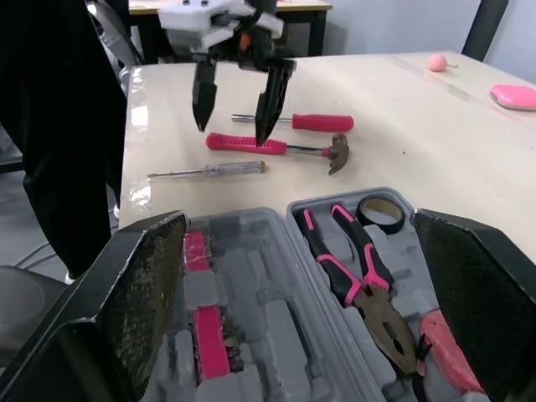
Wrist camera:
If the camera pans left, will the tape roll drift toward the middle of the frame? no
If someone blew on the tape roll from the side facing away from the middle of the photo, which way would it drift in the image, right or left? left
